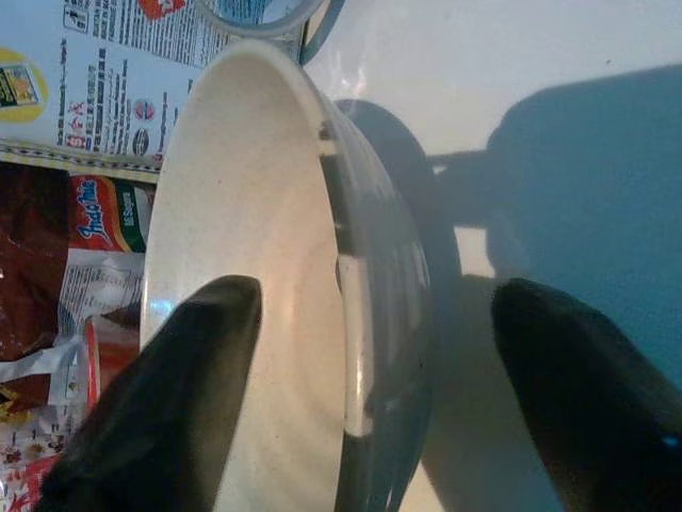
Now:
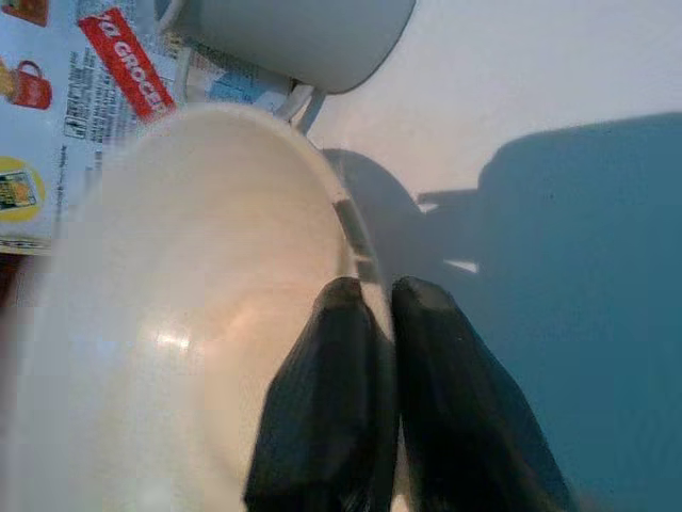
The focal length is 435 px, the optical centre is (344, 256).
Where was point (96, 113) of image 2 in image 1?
[97, 3]
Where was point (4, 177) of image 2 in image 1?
[2, 70]
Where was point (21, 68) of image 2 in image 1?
out of view
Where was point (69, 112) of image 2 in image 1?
[69, 0]
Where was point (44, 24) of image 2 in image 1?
out of view
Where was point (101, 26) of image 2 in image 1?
out of view
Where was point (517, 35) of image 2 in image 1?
out of view
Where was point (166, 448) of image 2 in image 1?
hidden
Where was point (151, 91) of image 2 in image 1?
out of view
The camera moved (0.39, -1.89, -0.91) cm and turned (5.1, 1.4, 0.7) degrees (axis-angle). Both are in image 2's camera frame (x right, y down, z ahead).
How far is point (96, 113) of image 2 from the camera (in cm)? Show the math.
Same point in image 1: (97, 3)
Lens distortion: small
With the camera's turn undone = (97, 3) rotated by (-5.1, -1.4, -0.7) degrees = (92, 52)
Parallax in y = 52 - 113 = -61 px
Pixels from centre = 52 - 256 = -204 px
Depth = (focal length * move down - pixels from centre * move ahead) / parallax = (435 * (-1.89) - (-204) * (-0.91)) / (-61) = (-822.15 - 185.64) / (-61) = -1007.79 / (-61) = 16.5 cm
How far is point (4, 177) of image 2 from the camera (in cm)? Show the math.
Same point in image 1: (2, 70)
Lens distortion: small
With the camera's turn undone = (2, 70) rotated by (-5.1, -1.4, -0.7) degrees = (-6, 115)
Parallax in y = 115 - 177 = -62 px
Pixels from centre = 115 - 256 = -141 px
Depth = (focal length * move down - pixels from centre * move ahead) / parallax = (435 * (-1.89) - (-141) * (-0.91)) / (-62) = (-822.15 - 128.31) / (-62) = -950.46 / (-62) = 15.3 cm
